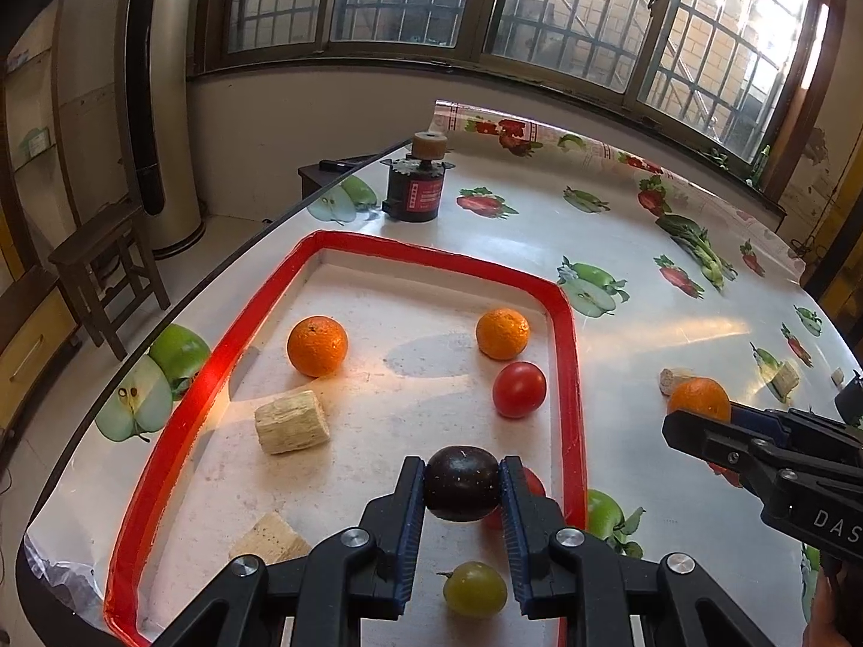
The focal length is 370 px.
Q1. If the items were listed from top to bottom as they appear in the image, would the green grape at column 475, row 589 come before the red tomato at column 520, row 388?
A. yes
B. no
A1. B

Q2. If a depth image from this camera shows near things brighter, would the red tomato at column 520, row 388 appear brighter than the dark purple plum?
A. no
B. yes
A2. A

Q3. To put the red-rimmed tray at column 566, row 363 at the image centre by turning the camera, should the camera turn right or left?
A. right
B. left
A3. A

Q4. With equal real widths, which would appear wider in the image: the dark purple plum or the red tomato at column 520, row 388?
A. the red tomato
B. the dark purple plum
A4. B

